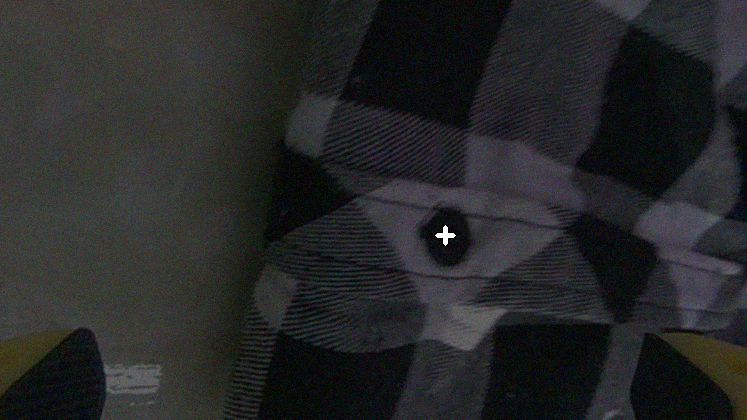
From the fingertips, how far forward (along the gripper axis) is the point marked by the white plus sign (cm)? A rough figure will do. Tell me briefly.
Something like 4 cm.
